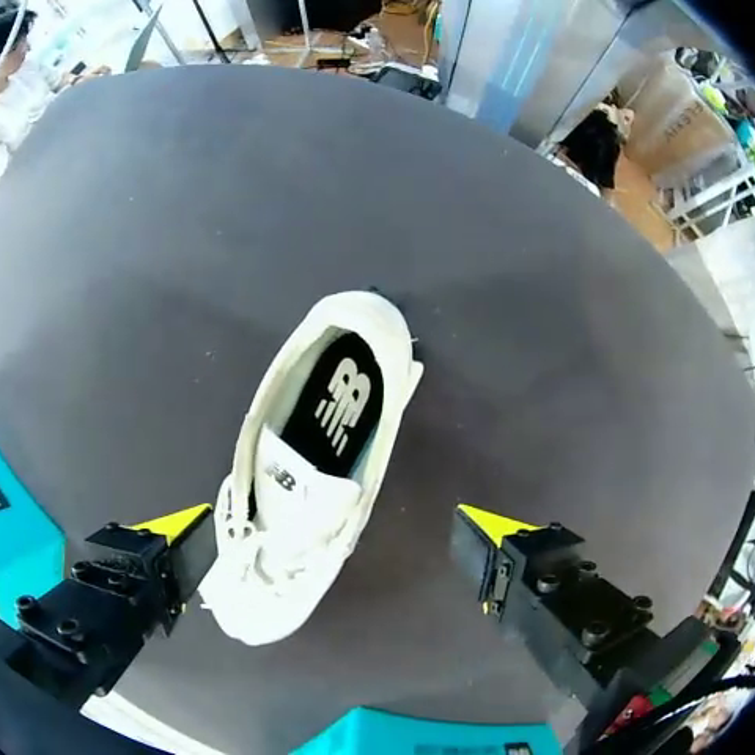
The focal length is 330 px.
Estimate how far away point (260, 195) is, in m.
0.267
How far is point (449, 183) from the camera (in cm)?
25.3
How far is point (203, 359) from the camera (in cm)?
26.8
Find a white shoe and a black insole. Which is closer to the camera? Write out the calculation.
White shoe: at (315, 474), depth ~ 15.0 cm
Black insole: at (338, 401), depth ~ 21.8 cm
Comparison: 15.0 < 21.8
Closer: white shoe
